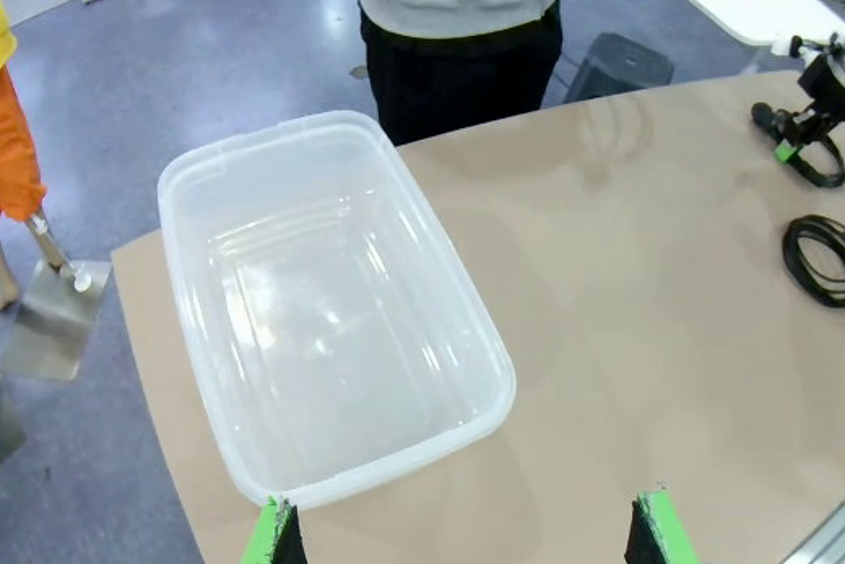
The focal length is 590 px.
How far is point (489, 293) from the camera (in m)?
0.581
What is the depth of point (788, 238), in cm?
66.9
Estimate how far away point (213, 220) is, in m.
0.528
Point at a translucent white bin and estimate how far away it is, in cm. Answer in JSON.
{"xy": [350, 360], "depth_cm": 51.6}
